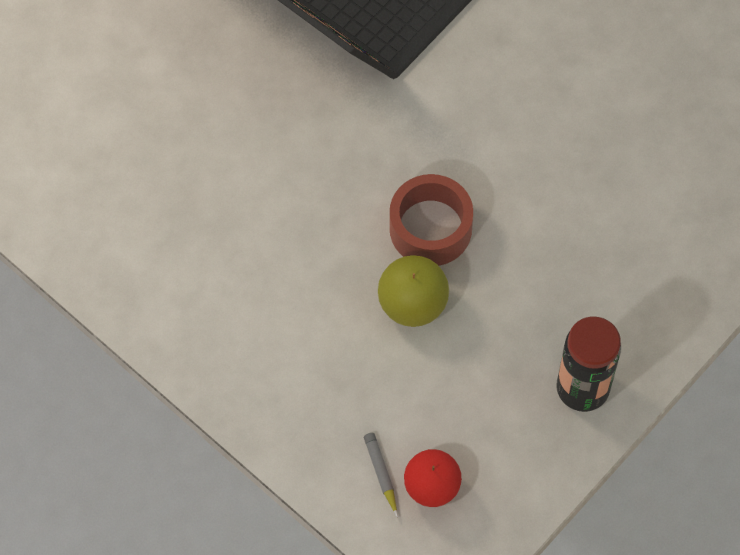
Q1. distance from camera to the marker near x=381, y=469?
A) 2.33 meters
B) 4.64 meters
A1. A) 2.33 meters

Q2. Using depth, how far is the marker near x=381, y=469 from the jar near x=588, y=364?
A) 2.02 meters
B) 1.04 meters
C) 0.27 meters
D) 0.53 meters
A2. C) 0.27 meters

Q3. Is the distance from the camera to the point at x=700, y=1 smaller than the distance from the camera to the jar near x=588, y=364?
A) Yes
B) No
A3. B) No

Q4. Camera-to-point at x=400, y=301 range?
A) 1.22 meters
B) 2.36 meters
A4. B) 2.36 meters

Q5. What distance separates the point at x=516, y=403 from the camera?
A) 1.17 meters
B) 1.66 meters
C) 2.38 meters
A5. C) 2.38 meters

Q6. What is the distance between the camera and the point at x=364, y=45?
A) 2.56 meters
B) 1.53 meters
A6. A) 2.56 meters

